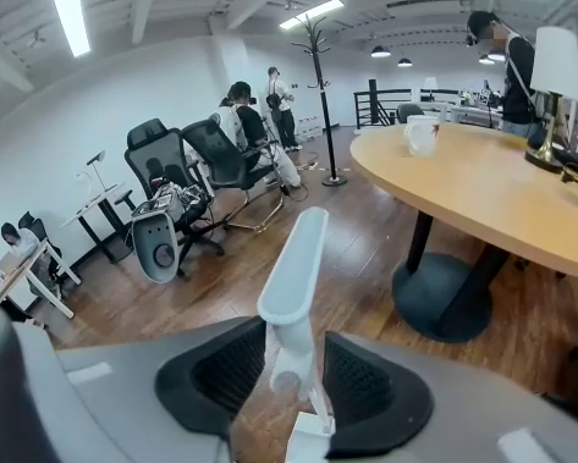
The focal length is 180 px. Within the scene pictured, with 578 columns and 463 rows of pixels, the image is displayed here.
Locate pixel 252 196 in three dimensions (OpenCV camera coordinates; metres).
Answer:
(-0.442, -0.427, 2.154)

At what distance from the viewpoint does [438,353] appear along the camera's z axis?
0.540m

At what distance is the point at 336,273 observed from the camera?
1016 millimetres

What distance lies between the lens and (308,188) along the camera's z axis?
1.962 m

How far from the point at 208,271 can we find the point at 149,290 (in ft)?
1.840

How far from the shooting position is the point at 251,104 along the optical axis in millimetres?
1429

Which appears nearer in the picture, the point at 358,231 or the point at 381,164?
the point at 381,164

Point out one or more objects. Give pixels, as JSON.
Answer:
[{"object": "pan", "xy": [309, 451]}, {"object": "handle", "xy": [293, 276]}]

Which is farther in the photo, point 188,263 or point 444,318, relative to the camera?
point 188,263

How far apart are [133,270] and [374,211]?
7.610 ft

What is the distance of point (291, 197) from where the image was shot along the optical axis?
1881 mm

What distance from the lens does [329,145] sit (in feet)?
5.683

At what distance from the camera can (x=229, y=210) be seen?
196.3 centimetres

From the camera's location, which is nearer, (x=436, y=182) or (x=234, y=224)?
(x=436, y=182)

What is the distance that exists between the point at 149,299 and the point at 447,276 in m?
1.970

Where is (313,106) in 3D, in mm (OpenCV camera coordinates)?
(614, -3214, 4131)

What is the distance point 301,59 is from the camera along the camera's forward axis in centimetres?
335.0

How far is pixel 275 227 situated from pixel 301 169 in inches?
52.47
